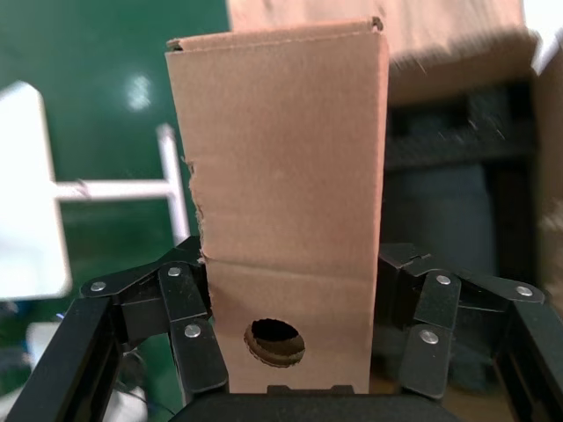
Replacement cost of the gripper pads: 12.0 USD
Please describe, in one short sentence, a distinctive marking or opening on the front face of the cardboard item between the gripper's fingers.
The cardboard has a round hole cut near its lower end.
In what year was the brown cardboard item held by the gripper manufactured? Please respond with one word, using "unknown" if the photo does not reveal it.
Unknown
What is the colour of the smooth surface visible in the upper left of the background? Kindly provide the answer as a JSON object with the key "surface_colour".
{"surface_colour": "green"}
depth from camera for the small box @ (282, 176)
11 cm
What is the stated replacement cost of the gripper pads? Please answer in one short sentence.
The stated replacement cost of the gripper pads is 12.0 USD.
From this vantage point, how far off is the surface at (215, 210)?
12 cm
